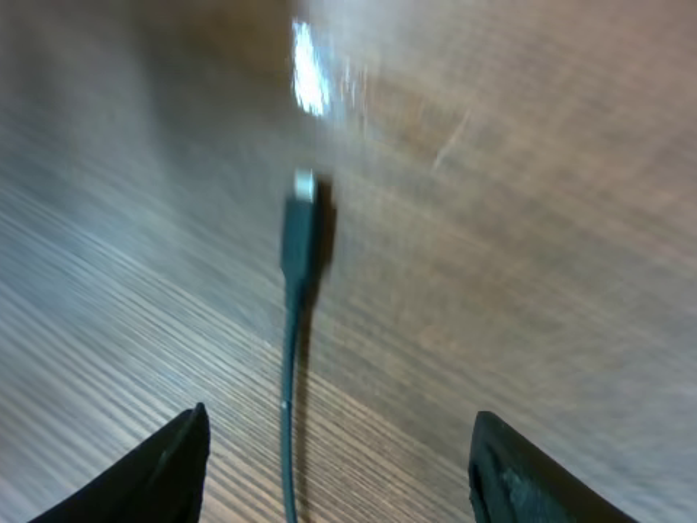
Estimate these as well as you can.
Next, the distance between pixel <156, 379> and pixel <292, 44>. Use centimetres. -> ~12.9 centimetres
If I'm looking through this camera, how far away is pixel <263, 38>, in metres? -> About 0.141 metres.
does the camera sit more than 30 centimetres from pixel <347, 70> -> No
